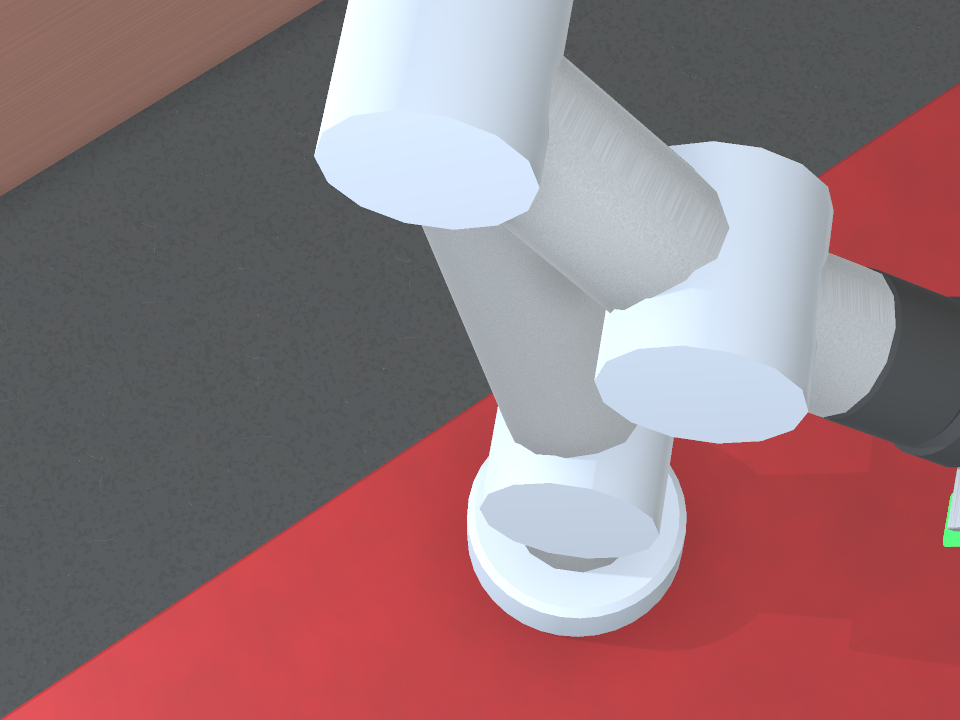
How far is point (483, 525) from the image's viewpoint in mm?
1476

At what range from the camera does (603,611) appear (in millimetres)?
1458

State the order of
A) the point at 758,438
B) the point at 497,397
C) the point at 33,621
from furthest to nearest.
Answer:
the point at 33,621
the point at 497,397
the point at 758,438

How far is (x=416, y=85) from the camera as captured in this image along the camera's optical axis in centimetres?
105.4

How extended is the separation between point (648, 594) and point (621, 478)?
0.463ft

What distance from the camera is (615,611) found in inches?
57.44

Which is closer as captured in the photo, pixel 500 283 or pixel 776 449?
pixel 500 283

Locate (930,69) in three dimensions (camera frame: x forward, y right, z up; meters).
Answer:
(2.742, 0.439, 0.283)

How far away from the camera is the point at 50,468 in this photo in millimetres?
2552

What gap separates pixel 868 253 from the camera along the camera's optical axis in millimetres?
1588

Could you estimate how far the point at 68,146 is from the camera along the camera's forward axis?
105.57 inches

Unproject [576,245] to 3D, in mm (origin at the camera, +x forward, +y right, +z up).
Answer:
(1121, 38, 46)

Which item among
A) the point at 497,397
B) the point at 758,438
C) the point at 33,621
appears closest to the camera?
the point at 758,438

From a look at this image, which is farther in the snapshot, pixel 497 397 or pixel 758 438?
pixel 497 397

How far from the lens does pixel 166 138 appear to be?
2.706m

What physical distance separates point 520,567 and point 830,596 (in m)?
0.169

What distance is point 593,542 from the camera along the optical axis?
54.67 inches

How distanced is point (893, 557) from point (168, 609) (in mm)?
388

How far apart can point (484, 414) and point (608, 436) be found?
0.218 m

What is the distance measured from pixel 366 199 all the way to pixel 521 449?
0.871 ft

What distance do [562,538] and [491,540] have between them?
0.089 meters

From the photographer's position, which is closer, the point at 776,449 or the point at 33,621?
the point at 776,449

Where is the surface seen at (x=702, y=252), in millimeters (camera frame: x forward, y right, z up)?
(1131, 90, 43)
